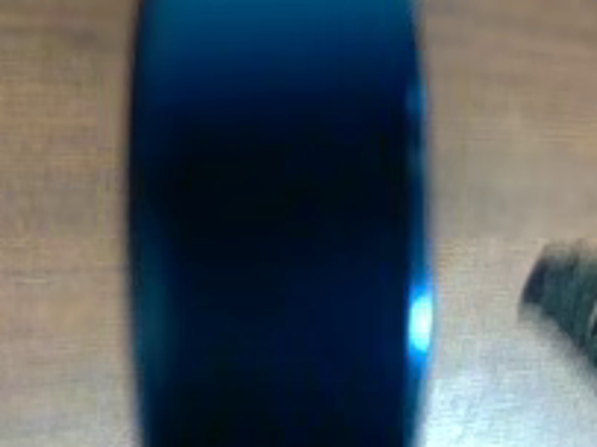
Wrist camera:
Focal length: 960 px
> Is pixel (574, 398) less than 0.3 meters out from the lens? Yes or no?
No.
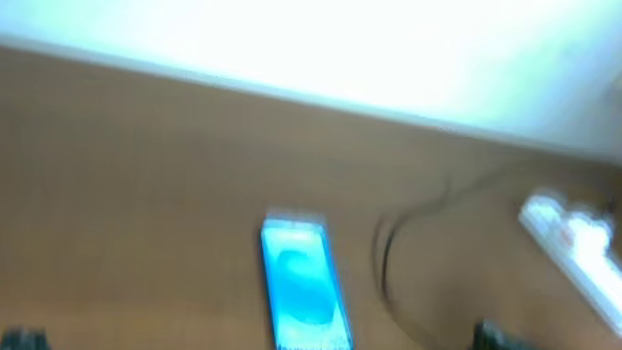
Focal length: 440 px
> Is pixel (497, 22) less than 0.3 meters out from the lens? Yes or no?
No.
